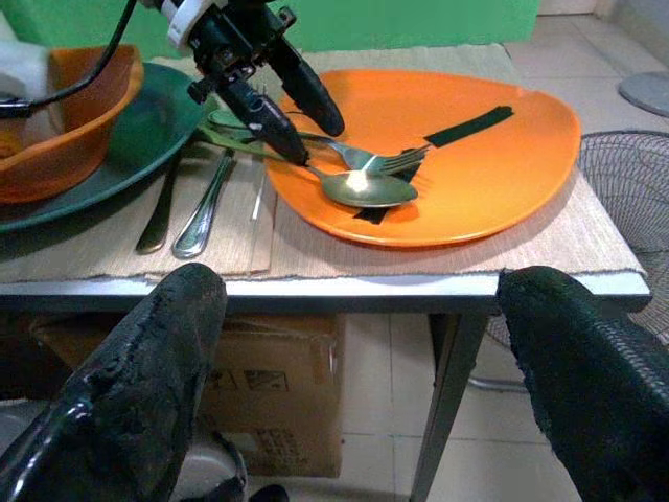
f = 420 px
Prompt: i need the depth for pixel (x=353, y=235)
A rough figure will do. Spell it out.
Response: two hundred forty-three millimetres

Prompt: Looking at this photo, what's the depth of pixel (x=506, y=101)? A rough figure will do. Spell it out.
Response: three hundred forty-five millimetres

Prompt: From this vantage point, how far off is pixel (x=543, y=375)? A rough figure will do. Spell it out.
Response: eighty-one millimetres

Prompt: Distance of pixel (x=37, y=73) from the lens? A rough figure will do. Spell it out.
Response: three hundred twenty-nine millimetres

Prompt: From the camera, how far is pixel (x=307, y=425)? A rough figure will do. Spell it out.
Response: five hundred ninety millimetres

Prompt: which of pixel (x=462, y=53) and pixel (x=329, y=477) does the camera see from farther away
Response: pixel (x=329, y=477)

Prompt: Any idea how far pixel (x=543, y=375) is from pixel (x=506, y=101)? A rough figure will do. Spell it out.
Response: three hundred seventeen millimetres

